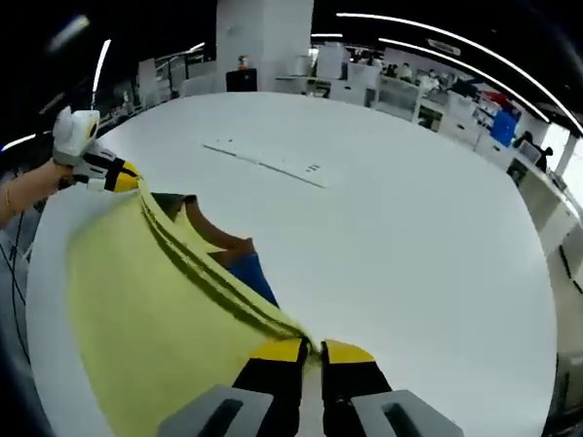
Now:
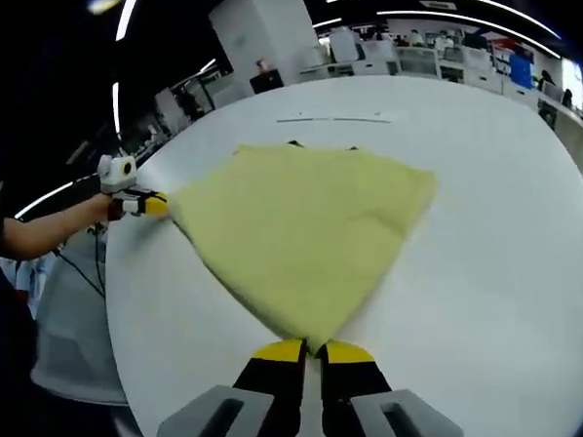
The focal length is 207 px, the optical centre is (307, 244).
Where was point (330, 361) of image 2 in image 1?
on the gripper
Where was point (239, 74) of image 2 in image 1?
[221, 64]
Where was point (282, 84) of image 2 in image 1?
[255, 87]
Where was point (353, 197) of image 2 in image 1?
[207, 352]
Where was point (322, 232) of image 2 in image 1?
[166, 391]
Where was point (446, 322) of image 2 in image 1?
out of view
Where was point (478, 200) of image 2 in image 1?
[392, 376]
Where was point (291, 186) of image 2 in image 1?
[153, 292]
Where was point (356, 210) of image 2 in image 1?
[204, 377]
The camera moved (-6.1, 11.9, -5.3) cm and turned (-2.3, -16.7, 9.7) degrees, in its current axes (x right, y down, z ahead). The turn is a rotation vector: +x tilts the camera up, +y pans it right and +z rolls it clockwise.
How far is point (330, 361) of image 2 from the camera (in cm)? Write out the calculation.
In image 1: it moves with the camera, so can't triangulate
Depth ≈ 8.4 cm
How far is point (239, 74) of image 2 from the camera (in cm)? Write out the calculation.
In image 1: (221, 64)
Lens distortion: too large to triangulate
Depth ≈ 231.6 cm
